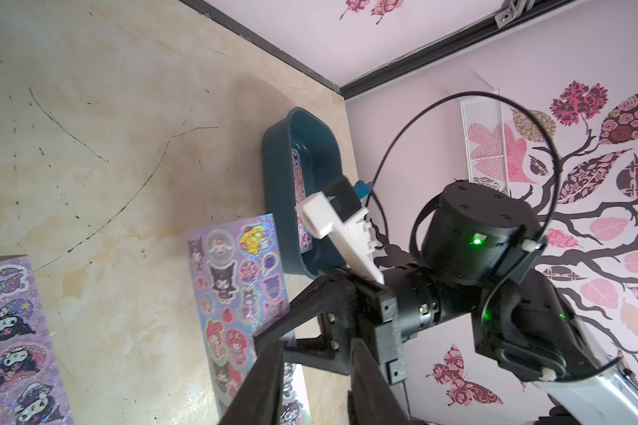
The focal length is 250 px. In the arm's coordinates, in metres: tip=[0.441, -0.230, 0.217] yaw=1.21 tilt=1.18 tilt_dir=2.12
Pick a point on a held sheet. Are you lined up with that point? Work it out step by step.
Held sheet: at (233, 278)
Spot straight below the gripper: (105, 333)
Offset right in the picture ≈ 0.038 m
Offset up in the picture ≈ 0.037 m
Picture right, in the arm's axes = (cos(yaw), sin(yaw)) = (cos(1.21), sin(1.21)) = (0.353, 0.936)
Picture up, in the arm's axes = (-sin(yaw), cos(yaw)) = (-0.936, 0.353)
Move = offset right × picture right + offset up × picture up = 0.038 × (0.353, 0.936) + 0.037 × (-0.936, 0.353) = (-0.021, 0.049) m
Target = tip + move = (0.441, -0.230) + (-0.021, 0.049) = (0.420, -0.181) m
Distance to move = √((-0.021)² + 0.049²) = 0.053 m
Lined up (within 0.02 m)? 0.053 ≥ 0.02, so no
